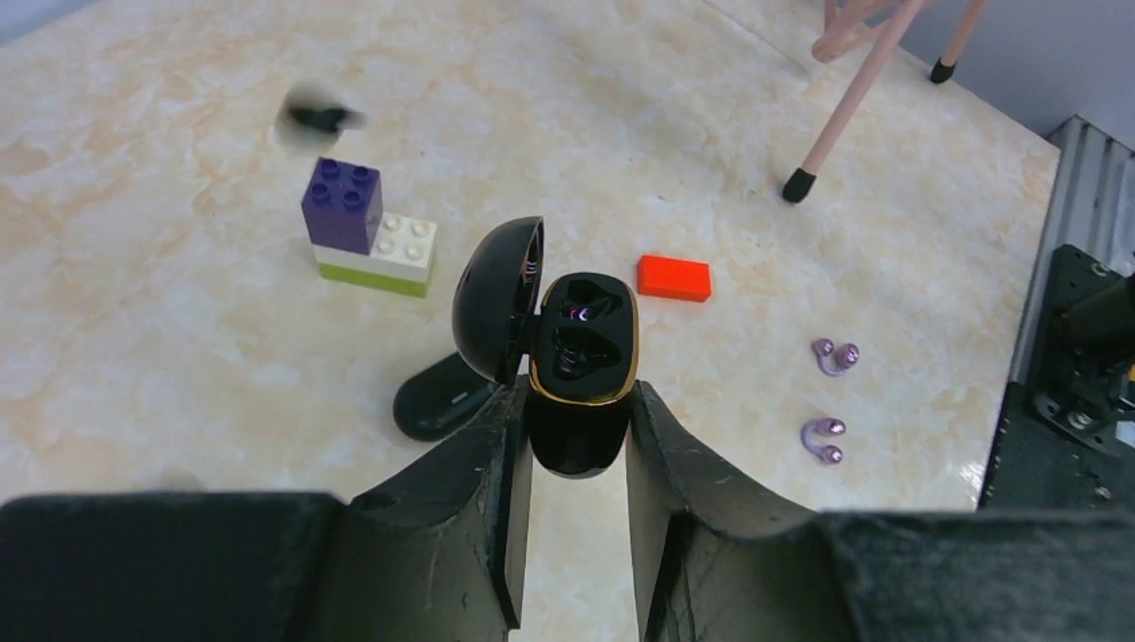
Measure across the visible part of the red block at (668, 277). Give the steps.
Real size ≈ 5.3 cm
Edge pixels: (638, 273), (711, 283)
Apparent size = √((711 - 638)² + (283 - 273)²) = 74 px
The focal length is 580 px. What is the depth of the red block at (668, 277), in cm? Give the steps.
Distance from the camera = focal length · real size / apparent size = 580 · 5.3 / 74 = 41.5 cm
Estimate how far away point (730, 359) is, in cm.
39.9
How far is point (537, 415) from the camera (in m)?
0.117
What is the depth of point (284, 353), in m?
0.330
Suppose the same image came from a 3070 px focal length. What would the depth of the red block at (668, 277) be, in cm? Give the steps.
Distance from the camera = focal length · real size / apparent size = 3070 · 5.3 / 74 = 219.9 cm
